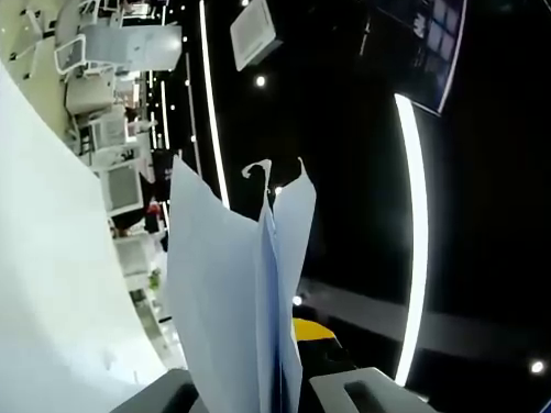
> Tell me if point (x=367, y=211) is nearer to the camera than 300 cm.
yes
> Point (x=316, y=290) — depth? (Unit: centimeters) Just the number.
308
> Tell me: point (x=154, y=166) or point (x=206, y=122), which is nearer the camera?
point (x=154, y=166)
> What's the range from the camera to point (x=426, y=246)? (Unit: centimeters) Just the number.
155
> Given point (x=319, y=292) and point (x=418, y=283), return the one closer to the camera.
point (x=418, y=283)
